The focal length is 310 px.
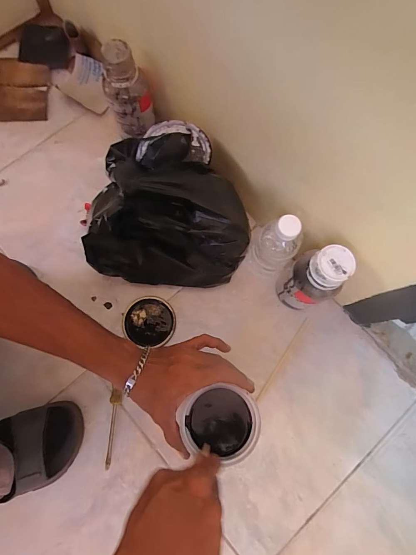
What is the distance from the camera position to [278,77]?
0.434 meters

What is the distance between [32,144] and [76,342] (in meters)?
0.483

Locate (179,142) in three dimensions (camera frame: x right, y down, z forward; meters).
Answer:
(-0.039, -0.185, 0.429)

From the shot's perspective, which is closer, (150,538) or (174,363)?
(150,538)

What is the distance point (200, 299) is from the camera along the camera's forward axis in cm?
55.0

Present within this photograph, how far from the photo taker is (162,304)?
543mm

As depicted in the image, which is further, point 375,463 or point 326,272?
point 375,463

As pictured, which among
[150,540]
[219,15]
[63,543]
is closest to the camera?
[150,540]

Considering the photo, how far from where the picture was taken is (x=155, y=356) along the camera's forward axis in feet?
1.306

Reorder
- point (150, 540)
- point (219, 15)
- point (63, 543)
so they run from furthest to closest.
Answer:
point (63, 543) → point (219, 15) → point (150, 540)

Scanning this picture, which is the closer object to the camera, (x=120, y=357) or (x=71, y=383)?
(x=120, y=357)

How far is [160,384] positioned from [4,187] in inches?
19.51

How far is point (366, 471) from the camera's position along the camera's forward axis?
49.5cm

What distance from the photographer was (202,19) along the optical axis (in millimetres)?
368

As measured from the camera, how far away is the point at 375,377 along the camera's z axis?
0.522 metres

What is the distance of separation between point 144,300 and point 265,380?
245 millimetres

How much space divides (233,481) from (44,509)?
286mm

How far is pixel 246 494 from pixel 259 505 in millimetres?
25

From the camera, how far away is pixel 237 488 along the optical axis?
48.6cm

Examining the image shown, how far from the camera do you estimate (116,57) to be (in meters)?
0.464

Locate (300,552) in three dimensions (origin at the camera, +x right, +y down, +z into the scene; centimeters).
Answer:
(13.8, 40.9, 46.8)

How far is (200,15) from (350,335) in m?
0.507

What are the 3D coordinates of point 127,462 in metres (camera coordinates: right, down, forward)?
(-0.126, 0.290, 0.492)
